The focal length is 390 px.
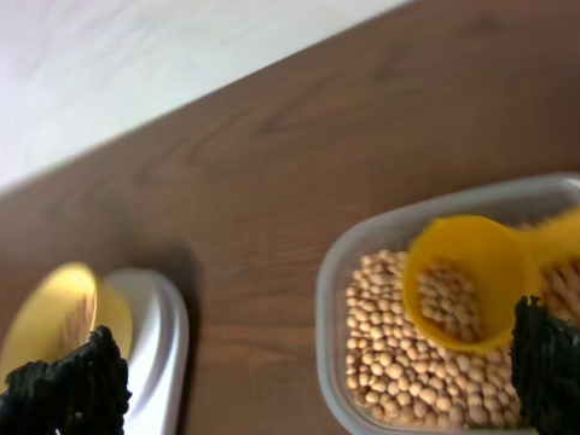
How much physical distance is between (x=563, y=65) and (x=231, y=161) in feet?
1.032

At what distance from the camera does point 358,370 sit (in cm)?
19.9

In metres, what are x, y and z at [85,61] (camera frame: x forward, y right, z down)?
(0.494, -0.255, -0.196)

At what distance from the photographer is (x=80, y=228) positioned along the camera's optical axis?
0.538 meters

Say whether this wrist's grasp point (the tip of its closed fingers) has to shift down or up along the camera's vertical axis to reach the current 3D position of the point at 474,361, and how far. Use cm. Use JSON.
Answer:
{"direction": "down", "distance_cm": 3.4}

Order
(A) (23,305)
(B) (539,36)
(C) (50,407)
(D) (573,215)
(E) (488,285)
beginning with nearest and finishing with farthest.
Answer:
(C) (50,407) → (D) (573,215) → (E) (488,285) → (B) (539,36) → (A) (23,305)

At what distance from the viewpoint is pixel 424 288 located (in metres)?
0.212

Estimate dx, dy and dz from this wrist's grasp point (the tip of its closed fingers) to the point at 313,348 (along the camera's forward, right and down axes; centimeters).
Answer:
(18.8, 1.4, 6.0)

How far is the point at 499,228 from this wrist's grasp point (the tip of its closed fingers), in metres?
0.134

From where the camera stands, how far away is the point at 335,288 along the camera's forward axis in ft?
0.718

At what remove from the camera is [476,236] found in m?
0.197

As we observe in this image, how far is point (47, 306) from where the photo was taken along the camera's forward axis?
1.163 ft

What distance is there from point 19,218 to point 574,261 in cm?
75.1

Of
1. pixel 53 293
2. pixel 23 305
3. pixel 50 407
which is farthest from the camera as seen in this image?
pixel 23 305

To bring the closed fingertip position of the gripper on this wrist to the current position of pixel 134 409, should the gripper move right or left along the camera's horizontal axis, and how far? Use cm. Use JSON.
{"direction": "left", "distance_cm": 12.2}

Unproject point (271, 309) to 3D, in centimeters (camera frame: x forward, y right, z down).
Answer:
(31.7, -1.5, 7.4)

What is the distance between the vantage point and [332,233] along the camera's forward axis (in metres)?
0.321

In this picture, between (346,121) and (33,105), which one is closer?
(346,121)

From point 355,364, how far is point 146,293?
0.215 m

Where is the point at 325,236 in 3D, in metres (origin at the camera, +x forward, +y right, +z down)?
(0.324, 0.030, 0.015)

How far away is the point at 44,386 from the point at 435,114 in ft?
1.067

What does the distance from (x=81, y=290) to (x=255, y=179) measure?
0.188 meters

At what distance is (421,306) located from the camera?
0.679 feet

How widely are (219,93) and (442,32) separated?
0.283 m

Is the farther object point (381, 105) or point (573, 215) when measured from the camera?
point (381, 105)

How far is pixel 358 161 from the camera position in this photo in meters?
0.343

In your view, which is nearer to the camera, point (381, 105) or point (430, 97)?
point (430, 97)
